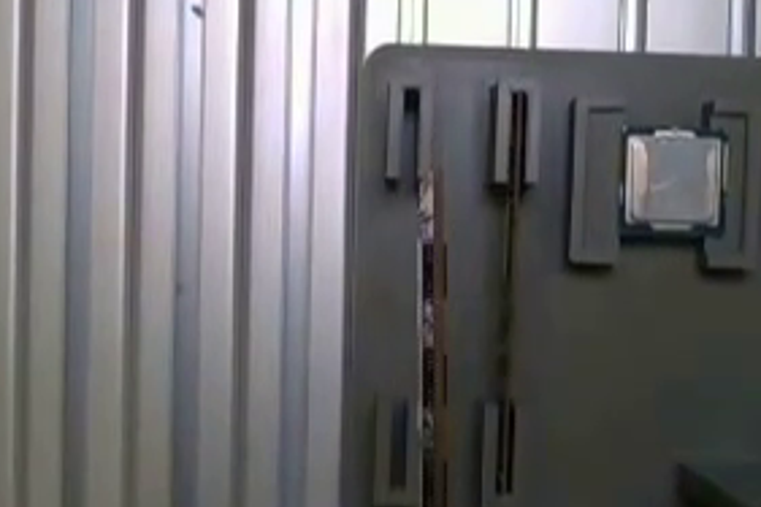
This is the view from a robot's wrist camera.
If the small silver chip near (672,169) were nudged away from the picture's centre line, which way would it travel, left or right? Right.
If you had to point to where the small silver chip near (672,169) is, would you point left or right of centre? Right.
